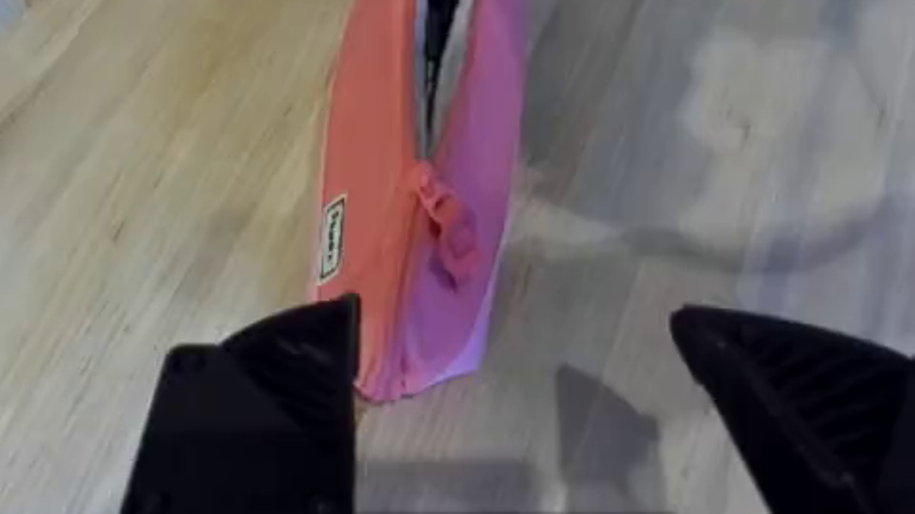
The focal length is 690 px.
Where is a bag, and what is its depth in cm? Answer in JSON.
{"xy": [428, 79], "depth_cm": 26.3}
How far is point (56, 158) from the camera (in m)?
0.355
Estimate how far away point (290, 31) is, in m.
0.384
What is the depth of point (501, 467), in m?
0.306
